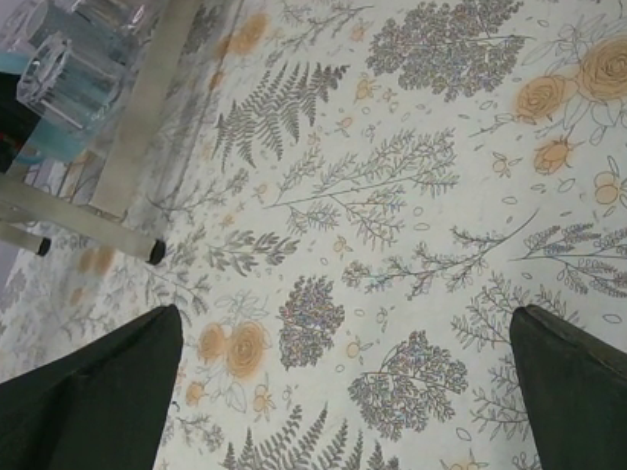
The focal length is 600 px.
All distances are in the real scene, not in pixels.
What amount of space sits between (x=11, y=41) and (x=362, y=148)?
1.394 ft

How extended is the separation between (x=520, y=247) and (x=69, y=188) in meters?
0.609

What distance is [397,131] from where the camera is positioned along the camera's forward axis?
0.392 metres

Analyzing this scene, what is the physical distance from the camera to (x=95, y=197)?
494mm

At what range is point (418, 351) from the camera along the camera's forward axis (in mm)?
321

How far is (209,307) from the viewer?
18.29 inches

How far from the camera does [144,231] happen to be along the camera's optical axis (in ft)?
1.899

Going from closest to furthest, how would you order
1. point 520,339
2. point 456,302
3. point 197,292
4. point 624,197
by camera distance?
point 520,339, point 624,197, point 456,302, point 197,292

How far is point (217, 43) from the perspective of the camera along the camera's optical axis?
24.27 inches

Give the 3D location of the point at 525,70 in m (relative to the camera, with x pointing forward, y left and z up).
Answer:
(0.339, -0.123, 0.095)

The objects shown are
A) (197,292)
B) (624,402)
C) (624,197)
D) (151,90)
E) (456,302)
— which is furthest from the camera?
(151,90)

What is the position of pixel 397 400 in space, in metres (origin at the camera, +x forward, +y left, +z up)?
(0.319, -0.045, -0.089)

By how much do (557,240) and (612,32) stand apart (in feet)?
0.388

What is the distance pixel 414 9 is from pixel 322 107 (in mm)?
97

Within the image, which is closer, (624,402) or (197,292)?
(624,402)

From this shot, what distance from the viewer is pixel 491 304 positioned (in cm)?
30.0

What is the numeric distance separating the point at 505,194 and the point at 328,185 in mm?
139

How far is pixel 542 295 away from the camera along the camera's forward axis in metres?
0.283

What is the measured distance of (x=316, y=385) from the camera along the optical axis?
0.362 meters

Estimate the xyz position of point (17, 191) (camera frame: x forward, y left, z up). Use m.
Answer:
(0.462, 0.222, 0.033)

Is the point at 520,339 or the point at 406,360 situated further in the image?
the point at 406,360

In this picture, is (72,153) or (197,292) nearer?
(197,292)

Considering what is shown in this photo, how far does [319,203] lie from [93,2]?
28.4 centimetres
